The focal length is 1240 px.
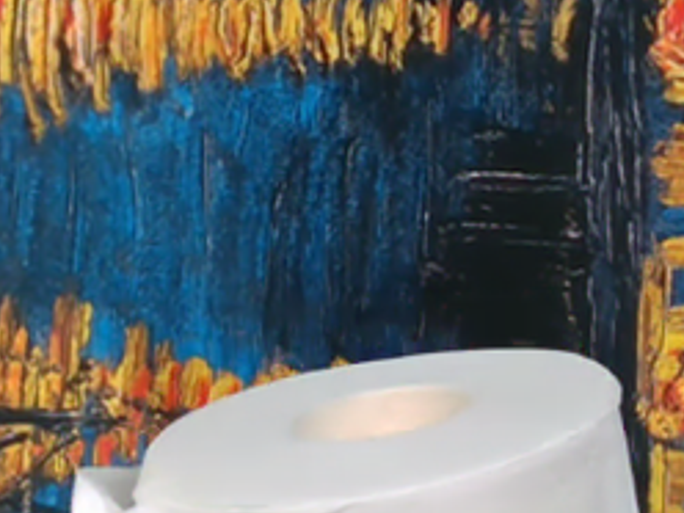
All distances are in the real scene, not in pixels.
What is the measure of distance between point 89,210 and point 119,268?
0.019 m

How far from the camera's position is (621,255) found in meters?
0.356

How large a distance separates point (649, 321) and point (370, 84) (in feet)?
0.347

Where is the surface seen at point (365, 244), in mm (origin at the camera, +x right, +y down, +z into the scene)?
(7, -4, 358)

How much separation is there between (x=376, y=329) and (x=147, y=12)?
4.33 inches

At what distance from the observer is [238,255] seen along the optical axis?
35.8 cm

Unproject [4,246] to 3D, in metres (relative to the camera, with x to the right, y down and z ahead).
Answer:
(-0.096, -0.003, 0.363)

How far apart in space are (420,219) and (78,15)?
0.363ft

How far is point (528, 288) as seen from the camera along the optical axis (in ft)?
1.174

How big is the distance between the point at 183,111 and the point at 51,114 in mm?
37

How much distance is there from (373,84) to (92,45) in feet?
0.258

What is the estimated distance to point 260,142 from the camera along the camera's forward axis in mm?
354

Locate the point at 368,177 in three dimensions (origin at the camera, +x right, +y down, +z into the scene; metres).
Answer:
(0.008, -0.022, 0.356)

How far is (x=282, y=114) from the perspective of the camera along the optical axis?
1.164ft

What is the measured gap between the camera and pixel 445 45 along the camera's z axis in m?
0.352

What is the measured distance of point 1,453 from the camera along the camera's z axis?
369 millimetres

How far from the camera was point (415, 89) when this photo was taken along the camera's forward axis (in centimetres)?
35.4

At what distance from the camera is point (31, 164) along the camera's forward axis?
0.359m
